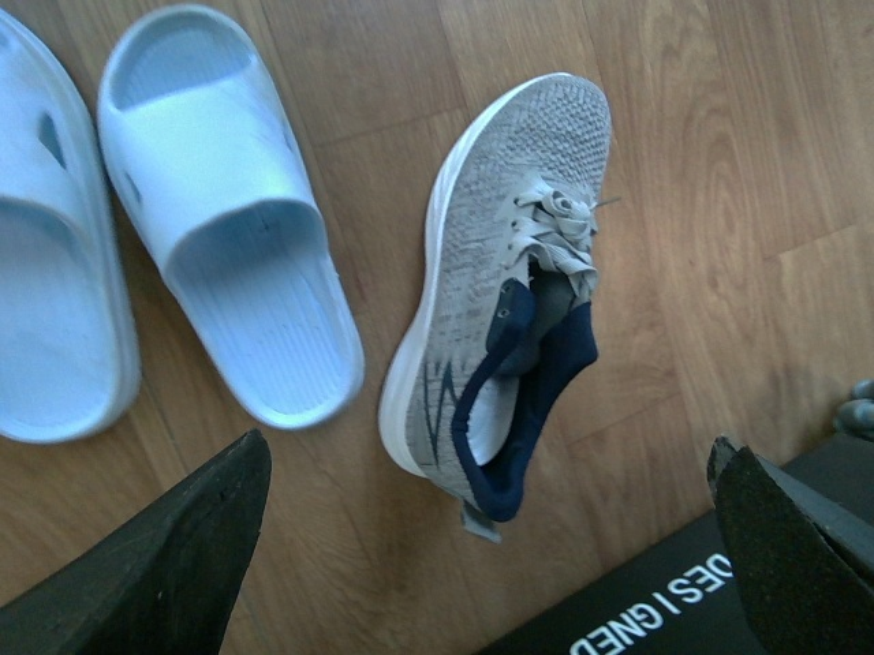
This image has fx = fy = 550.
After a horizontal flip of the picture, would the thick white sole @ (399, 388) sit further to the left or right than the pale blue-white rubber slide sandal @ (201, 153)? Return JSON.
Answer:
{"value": "left"}
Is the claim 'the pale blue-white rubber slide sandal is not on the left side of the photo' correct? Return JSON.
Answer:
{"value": "no"}
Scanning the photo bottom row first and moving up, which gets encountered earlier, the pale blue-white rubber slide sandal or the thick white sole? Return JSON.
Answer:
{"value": "the thick white sole"}
